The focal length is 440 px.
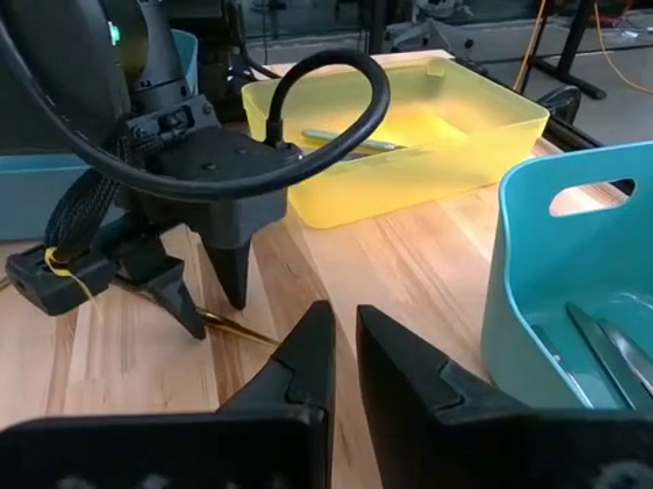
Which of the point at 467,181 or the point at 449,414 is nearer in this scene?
the point at 449,414

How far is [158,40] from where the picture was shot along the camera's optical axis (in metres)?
0.208

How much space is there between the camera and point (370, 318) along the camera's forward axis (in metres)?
0.095

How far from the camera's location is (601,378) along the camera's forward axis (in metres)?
0.275

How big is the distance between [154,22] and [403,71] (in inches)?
15.44

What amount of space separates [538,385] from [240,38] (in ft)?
1.539

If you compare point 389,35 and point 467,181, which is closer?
point 467,181

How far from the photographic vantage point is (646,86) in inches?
115.20

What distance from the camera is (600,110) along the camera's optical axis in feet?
8.607

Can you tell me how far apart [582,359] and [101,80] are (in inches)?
12.02

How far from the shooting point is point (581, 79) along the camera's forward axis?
2.972m

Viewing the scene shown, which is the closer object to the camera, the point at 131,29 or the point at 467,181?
the point at 131,29

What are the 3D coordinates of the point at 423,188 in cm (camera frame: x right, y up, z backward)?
(8.7, 5.1, -40.0)

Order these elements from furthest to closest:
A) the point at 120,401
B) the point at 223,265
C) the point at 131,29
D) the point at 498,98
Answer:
the point at 498,98, the point at 223,265, the point at 120,401, the point at 131,29

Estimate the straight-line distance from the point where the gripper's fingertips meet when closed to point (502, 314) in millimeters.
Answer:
150

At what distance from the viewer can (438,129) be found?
52.9 centimetres

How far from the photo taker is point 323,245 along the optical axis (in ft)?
1.211

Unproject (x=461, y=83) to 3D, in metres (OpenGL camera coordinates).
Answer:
(0.157, 0.188, -0.516)

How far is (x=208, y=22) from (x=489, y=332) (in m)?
0.406

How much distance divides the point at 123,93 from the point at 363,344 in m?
0.118

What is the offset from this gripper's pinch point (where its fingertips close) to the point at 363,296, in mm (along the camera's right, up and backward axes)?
(20, -20, -218)

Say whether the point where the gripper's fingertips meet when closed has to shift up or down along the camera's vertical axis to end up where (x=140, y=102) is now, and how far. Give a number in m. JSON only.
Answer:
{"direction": "up", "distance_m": 0.087}

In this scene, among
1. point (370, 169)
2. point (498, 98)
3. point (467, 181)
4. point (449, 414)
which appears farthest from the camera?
point (498, 98)

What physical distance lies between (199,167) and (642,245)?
286mm

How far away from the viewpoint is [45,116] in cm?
13.5

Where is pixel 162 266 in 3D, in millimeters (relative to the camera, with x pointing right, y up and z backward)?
(-93, -13, -247)

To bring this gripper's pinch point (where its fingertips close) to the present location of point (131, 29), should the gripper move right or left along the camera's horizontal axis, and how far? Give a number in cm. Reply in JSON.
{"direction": "left", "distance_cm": 8.8}
